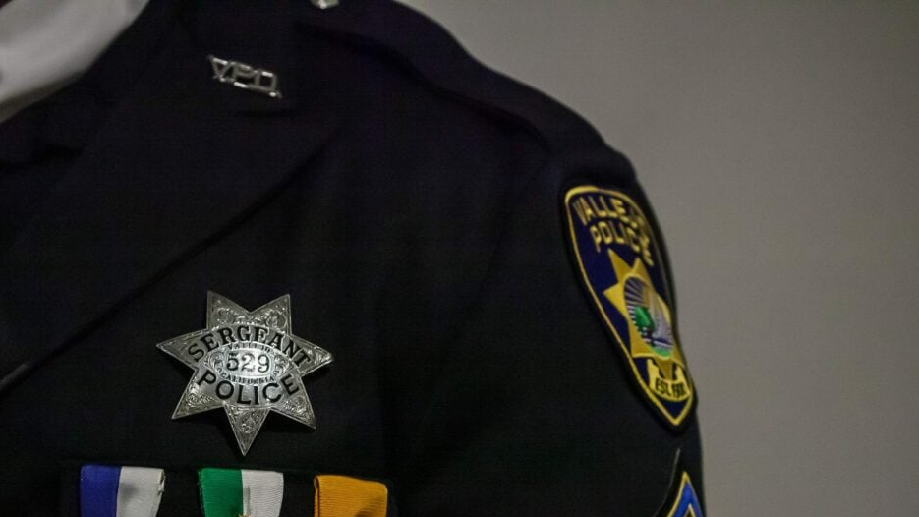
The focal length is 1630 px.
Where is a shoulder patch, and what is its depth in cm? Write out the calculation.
Position in the image: (631, 294)
Edge pixels: (589, 185), (683, 424)
Apparent size = √((683 - 589)² + (424 - 185)²) = 257 px
True size ≈ 11.7 cm
Distance = focal length · true size / apparent size = 1630 · 11.7 / 257 = 74.2 cm
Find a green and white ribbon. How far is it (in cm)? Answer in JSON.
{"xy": [240, 516], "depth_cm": 68.8}
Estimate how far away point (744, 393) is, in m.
0.951
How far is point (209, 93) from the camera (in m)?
0.749
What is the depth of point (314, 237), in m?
0.732
